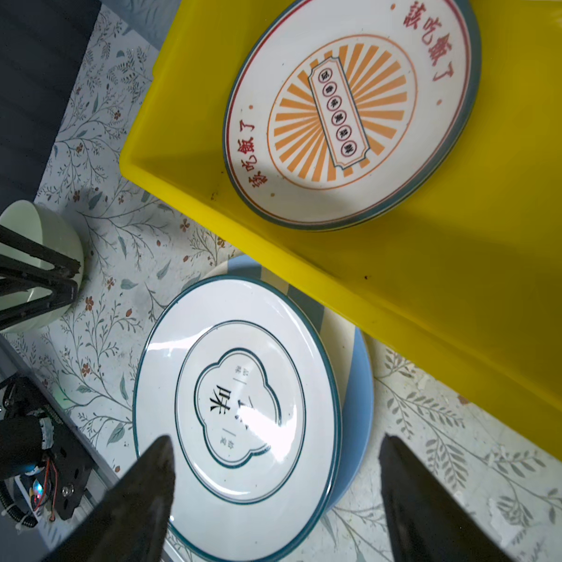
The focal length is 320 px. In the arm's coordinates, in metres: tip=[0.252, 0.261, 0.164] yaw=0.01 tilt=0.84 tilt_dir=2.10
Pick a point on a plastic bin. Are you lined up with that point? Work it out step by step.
Plastic bin: at (550, 277)
Spot straight below the gripper: (374, 400)
Offset right in the picture ≈ 0.105 m
Offset up in the picture ≈ 0.068 m
Picture right, in the arm's axes = (cos(yaw), sin(yaw)) = (cos(0.01), sin(0.01)) = (1.000, 0.010)
Picture up, in the arm's axes = (-sin(yaw), cos(yaw)) = (-0.010, 1.000)
Move = offset right × picture right + offset up × picture up = 0.105 × (1.000, 0.010) + 0.068 × (-0.010, 1.000) = (0.104, 0.069) m
Target = tip + move = (0.252, 0.261) + (0.104, 0.069) = (0.356, 0.330) m
Distance to move = √(0.104² + 0.069²) = 0.125 m
Lined up (within 0.02 m)? 0.125 ≥ 0.02, so no
